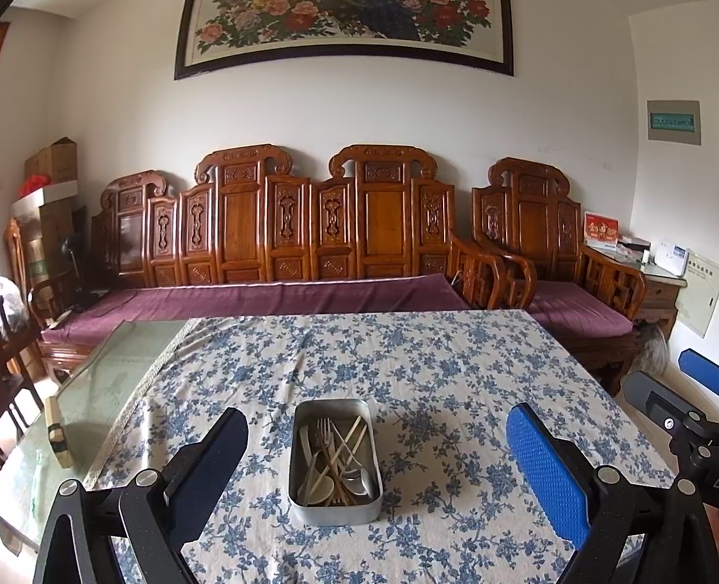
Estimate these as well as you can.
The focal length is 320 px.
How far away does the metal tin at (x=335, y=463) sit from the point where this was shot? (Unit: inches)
17.2 in.
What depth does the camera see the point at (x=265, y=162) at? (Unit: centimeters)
145.6 cm.
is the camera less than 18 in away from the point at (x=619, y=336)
No.
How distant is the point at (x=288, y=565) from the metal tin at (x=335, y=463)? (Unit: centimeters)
17.9 cm.
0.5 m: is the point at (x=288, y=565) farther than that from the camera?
No.
